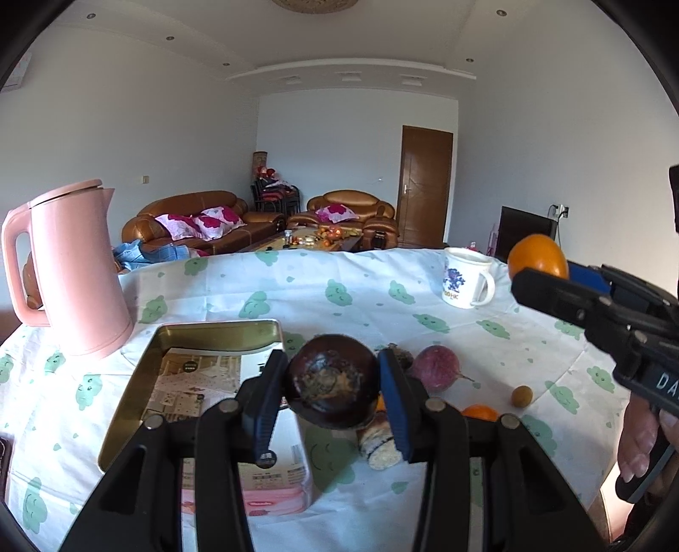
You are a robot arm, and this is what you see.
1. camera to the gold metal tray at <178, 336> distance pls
26.8 centimetres
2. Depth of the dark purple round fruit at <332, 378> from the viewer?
10.2 centimetres
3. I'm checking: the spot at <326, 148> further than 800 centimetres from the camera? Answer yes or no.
no
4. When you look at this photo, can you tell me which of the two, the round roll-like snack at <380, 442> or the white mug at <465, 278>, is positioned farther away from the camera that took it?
the white mug
